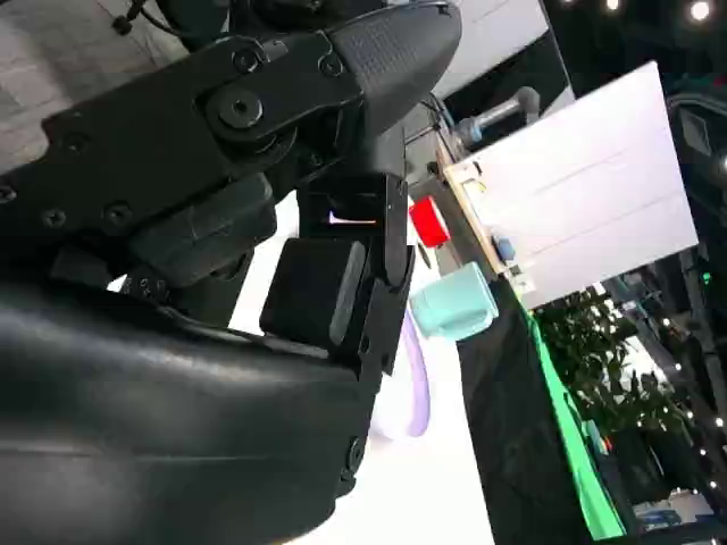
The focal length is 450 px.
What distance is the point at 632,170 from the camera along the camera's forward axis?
84.31 inches

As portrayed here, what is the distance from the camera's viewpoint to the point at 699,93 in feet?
10.382

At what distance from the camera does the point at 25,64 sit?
1187mm

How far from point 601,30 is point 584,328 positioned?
253.6 cm

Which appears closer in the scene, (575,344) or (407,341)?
(407,341)

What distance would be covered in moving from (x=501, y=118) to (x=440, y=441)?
2.200 m

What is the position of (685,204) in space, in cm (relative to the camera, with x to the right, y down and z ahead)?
(162.3, -36.0, 222.3)

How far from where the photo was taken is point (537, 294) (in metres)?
2.579

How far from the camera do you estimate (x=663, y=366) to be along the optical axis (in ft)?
14.384

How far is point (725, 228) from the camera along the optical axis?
12.658 feet

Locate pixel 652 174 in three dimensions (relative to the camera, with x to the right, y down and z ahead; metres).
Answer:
(1.405, -0.496, 2.146)

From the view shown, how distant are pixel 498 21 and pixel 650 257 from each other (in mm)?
1602

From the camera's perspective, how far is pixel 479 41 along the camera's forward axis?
103.92 inches

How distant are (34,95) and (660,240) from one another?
107.28 inches

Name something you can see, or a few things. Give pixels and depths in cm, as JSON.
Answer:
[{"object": "plate", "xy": [409, 392], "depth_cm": 39.3}]

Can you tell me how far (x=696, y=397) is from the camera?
4284 mm

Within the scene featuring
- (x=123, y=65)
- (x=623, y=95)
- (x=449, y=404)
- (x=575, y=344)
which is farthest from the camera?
(x=575, y=344)

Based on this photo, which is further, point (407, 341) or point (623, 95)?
point (623, 95)
